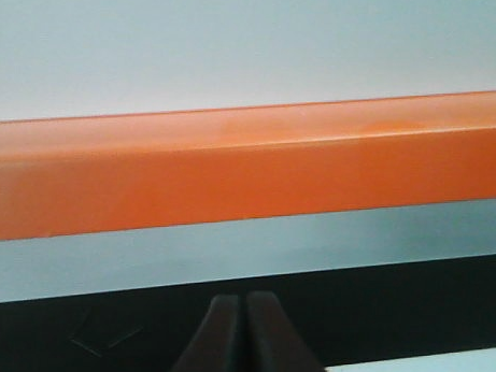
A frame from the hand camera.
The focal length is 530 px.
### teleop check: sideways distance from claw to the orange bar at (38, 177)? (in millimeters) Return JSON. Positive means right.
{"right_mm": -52}

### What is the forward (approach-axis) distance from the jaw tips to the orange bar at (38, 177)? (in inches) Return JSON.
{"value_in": 1.1}

